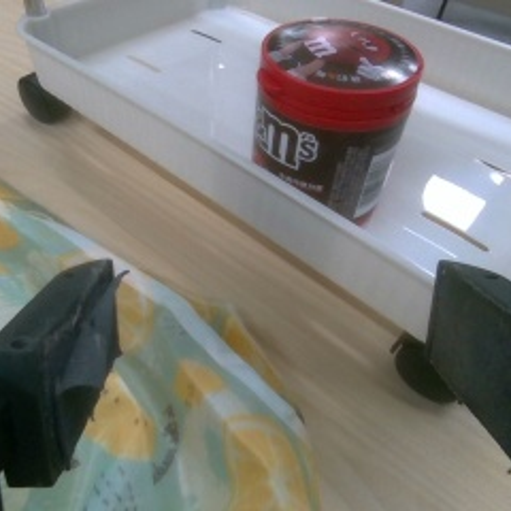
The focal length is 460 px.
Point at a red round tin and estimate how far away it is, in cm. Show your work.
Location: (341, 69)
Endpoints: (260, 86), (398, 136)
Apparent span = √((398 − 260)² + (136 − 86)²) = 147 px
Actual span ≈ 5.9 cm
Distance from the camera = focal length × actual span ÷ apparent span = 460 × 5.9 ÷ 147 = 18.5 cm
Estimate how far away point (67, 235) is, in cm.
19.5
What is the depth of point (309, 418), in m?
0.199
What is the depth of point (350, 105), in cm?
17.0
